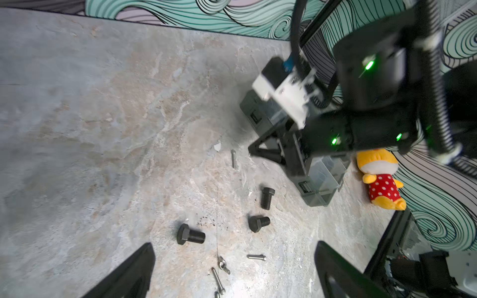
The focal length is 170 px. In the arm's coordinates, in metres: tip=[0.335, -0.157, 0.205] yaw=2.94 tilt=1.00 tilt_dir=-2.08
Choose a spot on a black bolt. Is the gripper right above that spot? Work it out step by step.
Black bolt: pixel (186, 234)
Spot straight below the gripper: (183, 242)
Gap right in the picture ≈ 0.003 m
Gap up in the picture ≈ 0.011 m
Picture right, in the arm's axes = (cos(yaw), sin(yaw)) = (cos(2.94), sin(2.94)) = (-0.980, 0.200)
Picture up, in the arm's axes = (-sin(yaw), cos(yaw)) = (-0.200, -0.980)
Move = gap right * picture right + gap up * picture up = 0.003 * (-0.980, 0.200) + 0.011 * (-0.200, -0.980) = (-0.005, -0.010) m
Target = tip + move = (0.335, -0.157) + (-0.005, -0.010) = (0.330, -0.167) m
Length of the move = sqrt((-0.005)^2 + (-0.010)^2) = 0.011 m
Lined up (within 0.02 m)? 0.011 < 0.02, so yes
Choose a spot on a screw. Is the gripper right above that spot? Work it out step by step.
Screw: pixel (257, 221)
Spot straight below the gripper: (183, 242)
Gap right in the picture ≈ 0.125 m
Gap up in the picture ≈ 0.031 m
Picture right, in the arm's axes = (cos(yaw), sin(yaw)) = (cos(2.94), sin(2.94)) = (-0.980, 0.200)
Picture up, in the arm's axes = (-sin(yaw), cos(yaw)) = (-0.200, -0.980)
Move = gap right * picture right + gap up * picture up = 0.125 * (-0.980, 0.200) + 0.031 * (-0.200, -0.980) = (-0.129, -0.005) m
Target = tip + move = (0.335, -0.157) + (-0.129, -0.005) = (0.206, -0.162) m
Length of the move = sqrt((-0.129)^2 + (-0.005)^2) = 0.129 m
Lined up (within 0.02 m)? 0.129 >= 0.02, so no
